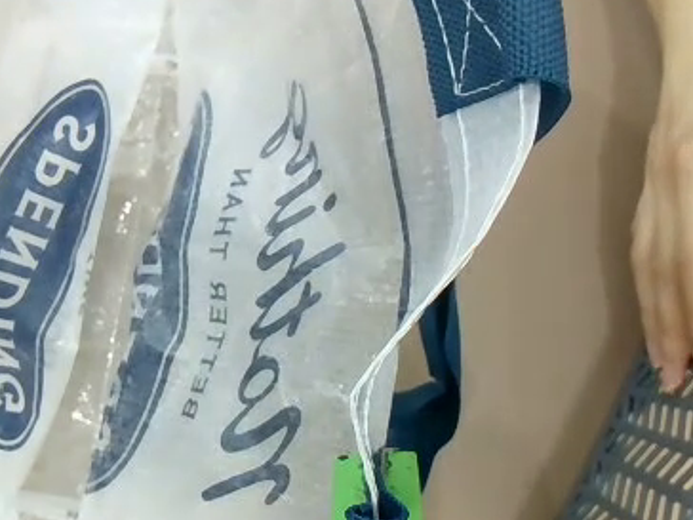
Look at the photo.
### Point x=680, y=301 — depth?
10.4 in

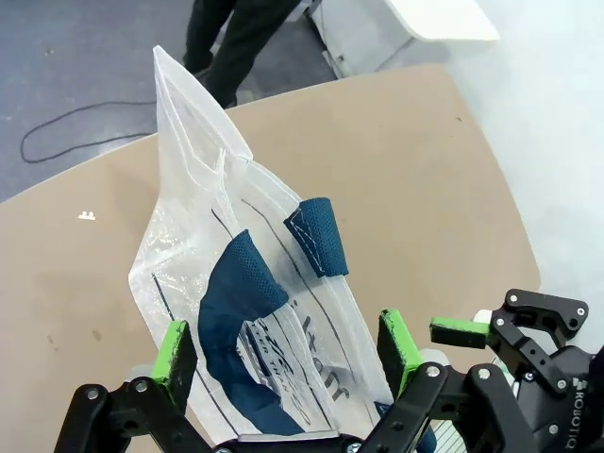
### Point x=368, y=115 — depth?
21.8 in

